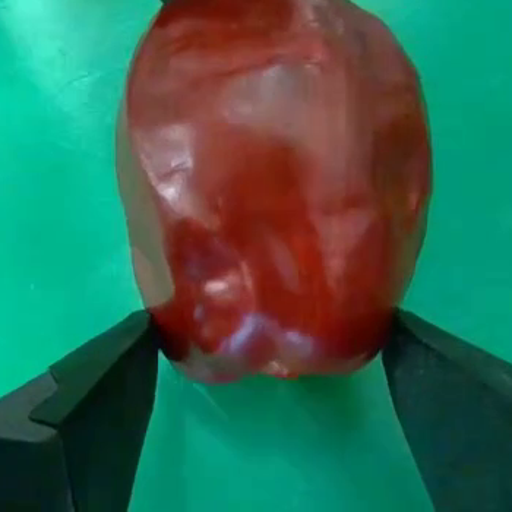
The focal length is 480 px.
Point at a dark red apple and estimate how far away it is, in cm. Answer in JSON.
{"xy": [275, 138], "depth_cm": 8.2}
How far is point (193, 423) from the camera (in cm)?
12.5
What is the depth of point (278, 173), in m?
0.082
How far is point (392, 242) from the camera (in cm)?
8.8
